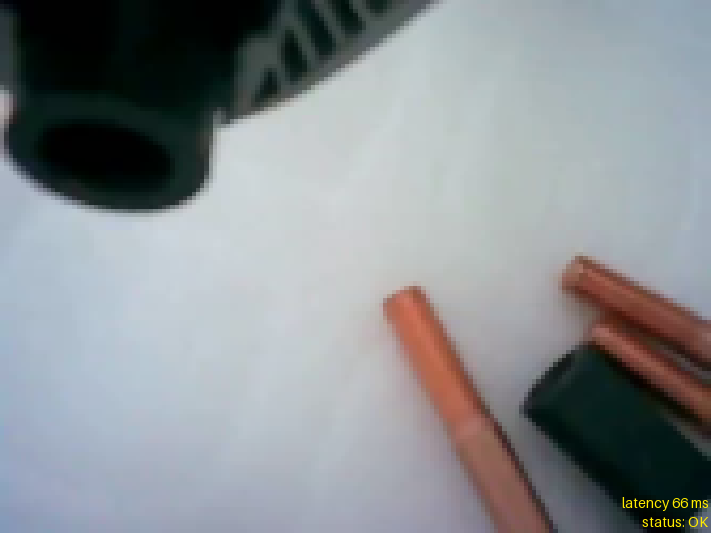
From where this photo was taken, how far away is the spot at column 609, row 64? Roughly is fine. Around 9 inches
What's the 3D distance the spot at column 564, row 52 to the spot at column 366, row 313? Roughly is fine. Around 6 inches
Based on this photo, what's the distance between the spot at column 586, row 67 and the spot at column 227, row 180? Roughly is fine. Around 6 inches
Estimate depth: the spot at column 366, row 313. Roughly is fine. Around 9 inches
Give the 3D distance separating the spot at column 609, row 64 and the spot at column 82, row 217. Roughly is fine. Around 9 inches
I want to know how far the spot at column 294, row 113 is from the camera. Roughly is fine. Around 9 inches
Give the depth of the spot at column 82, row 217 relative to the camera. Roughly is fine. Around 9 inches
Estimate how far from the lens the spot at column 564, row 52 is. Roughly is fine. Around 8 inches
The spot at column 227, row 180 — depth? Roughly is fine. Around 9 inches
